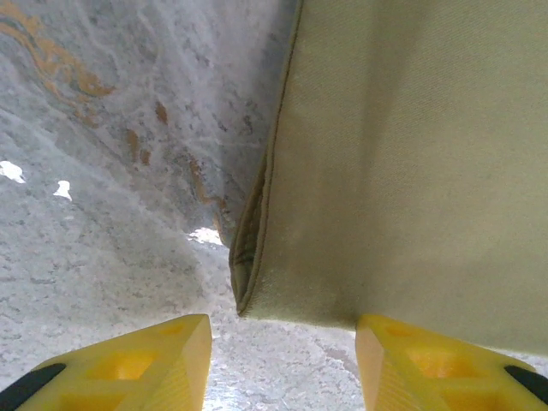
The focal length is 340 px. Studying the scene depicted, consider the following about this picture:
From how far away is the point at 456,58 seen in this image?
0.084 m

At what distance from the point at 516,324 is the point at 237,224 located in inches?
5.11

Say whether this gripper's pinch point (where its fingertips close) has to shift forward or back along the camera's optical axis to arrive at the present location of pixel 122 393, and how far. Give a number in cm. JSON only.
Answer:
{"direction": "back", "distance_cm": 3.5}

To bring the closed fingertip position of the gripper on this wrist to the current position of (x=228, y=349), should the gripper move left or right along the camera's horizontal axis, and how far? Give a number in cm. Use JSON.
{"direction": "left", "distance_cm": 1.8}

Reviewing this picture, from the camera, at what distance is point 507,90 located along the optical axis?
9.1 centimetres

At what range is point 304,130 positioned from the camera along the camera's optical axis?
8.2 centimetres

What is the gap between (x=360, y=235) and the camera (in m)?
0.100

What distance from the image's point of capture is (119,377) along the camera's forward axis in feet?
0.236

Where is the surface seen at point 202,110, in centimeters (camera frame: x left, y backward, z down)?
(1.7, -7.5, -2.1)

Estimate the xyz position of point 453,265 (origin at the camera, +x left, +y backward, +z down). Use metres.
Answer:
(-0.061, -0.117, 0.021)

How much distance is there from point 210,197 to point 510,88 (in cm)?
8.7

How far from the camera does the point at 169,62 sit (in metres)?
0.069

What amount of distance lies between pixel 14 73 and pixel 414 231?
0.107m

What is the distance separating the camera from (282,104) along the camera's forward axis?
0.256 ft

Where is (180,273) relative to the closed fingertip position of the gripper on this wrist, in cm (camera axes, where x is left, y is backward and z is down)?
(2.8, 0.0, -1.6)

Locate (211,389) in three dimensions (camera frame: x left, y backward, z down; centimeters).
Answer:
(2.4, -12.0, 6.6)

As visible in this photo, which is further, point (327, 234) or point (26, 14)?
point (327, 234)

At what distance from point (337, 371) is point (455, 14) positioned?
0.128m

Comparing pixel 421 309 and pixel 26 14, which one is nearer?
pixel 26 14

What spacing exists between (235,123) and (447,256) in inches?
3.35

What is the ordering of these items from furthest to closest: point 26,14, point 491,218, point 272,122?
1. point 491,218
2. point 272,122
3. point 26,14

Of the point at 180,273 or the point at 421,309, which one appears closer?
the point at 180,273

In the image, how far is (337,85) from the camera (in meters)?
0.079

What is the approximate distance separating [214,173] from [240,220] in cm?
1.4

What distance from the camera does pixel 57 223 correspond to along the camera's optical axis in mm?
77

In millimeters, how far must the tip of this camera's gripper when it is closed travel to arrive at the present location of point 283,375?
46

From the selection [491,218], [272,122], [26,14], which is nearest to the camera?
[26,14]
